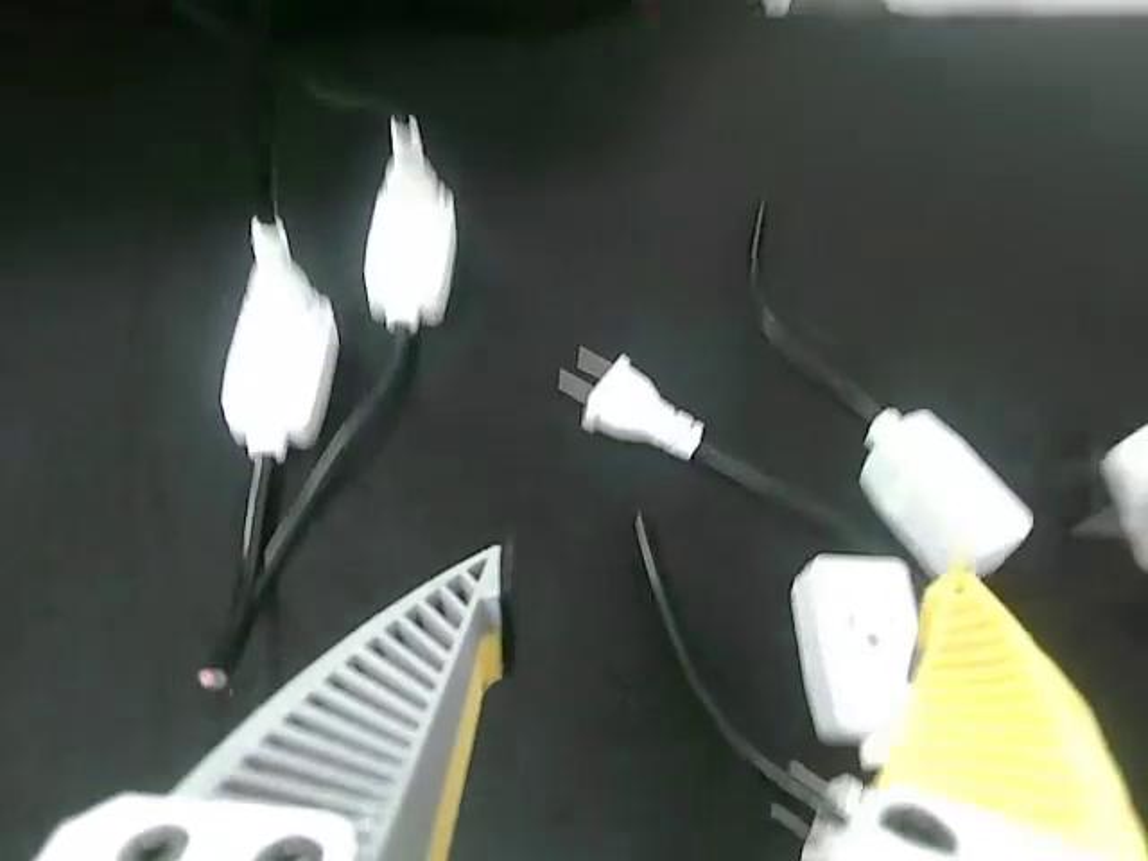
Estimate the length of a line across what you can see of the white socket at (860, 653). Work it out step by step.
True span ≈ 4.8 cm
Endpoints: (846, 555), (872, 733)
Span in pixels = √((872 - 846)² + (733 - 555)²) = 180 px
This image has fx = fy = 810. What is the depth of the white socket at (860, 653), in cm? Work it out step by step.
Depth = focal length · true span / span in pixels = 810 · 4.8 / 180 = 21.6 cm
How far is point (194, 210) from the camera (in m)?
0.315
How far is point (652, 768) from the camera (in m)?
0.223
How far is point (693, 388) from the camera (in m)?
0.288
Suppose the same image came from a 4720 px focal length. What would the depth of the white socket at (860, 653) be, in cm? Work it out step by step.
Depth = focal length · true span / span in pixels = 4720 · 4.8 / 180 = 125.9 cm
